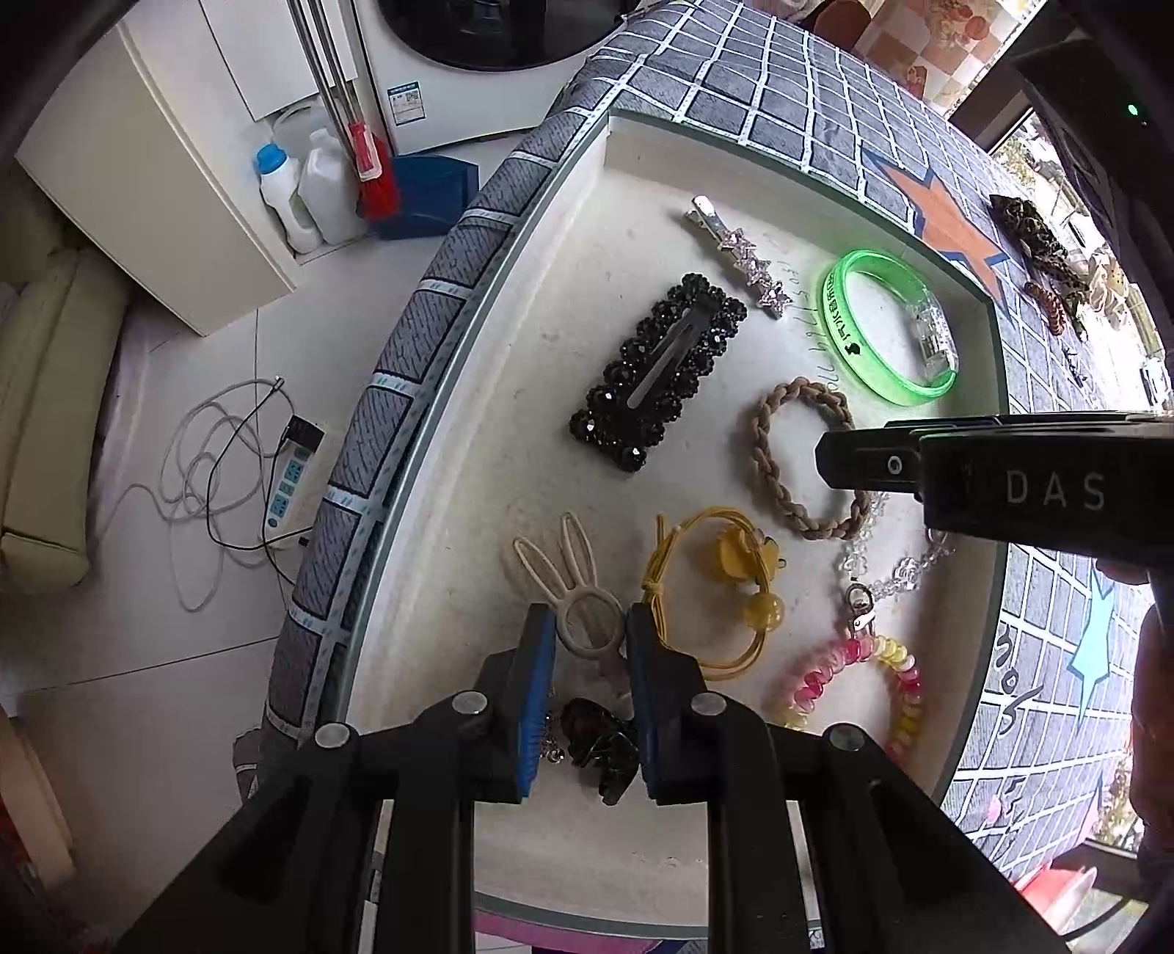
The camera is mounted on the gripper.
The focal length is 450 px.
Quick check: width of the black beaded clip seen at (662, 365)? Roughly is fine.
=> 0.03 metres
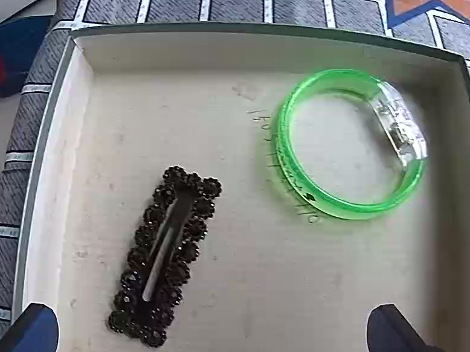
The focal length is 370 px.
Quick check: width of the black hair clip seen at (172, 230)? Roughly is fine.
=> 0.03 metres
